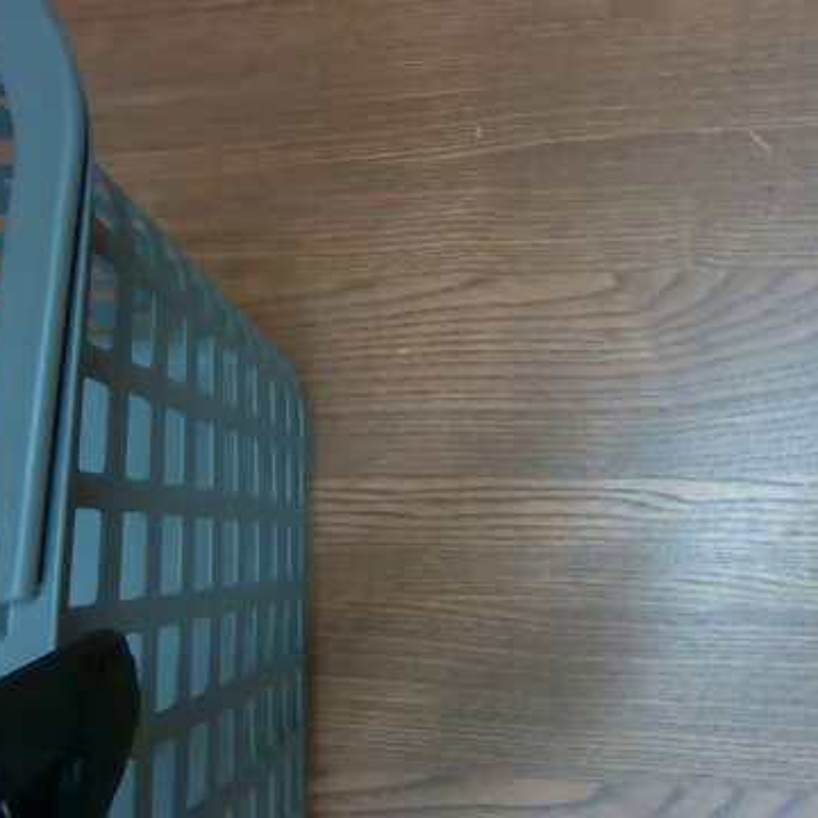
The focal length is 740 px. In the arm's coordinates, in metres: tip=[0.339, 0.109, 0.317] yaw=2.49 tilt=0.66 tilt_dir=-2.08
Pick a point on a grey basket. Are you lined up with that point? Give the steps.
Grey basket: pixel (51, 451)
Going straight down, the gripper lands at: (577, 589)
Offset right in the picture ≈ -0.109 m
Offset up in the picture ≈ 0.038 m
Picture right, in the arm's axes = (cos(yaw), sin(yaw)) = (cos(2.49), sin(2.49)) = (-0.795, 0.606)
Picture up, in the arm's axes = (-sin(yaw), cos(yaw)) = (-0.606, -0.795)
Move = offset right × picture right + offset up × picture up = -0.109 × (-0.795, 0.606) + 0.038 × (-0.606, -0.795) = (0.064, -0.096) m
Target = tip + move = (0.339, 0.109) + (0.064, -0.096) = (0.403, 0.013) m
Distance to move = √(0.064² + (-0.096)²) = 0.115 m
Lined up (within 0.02 m)? 0.115 ≥ 0.02, so no
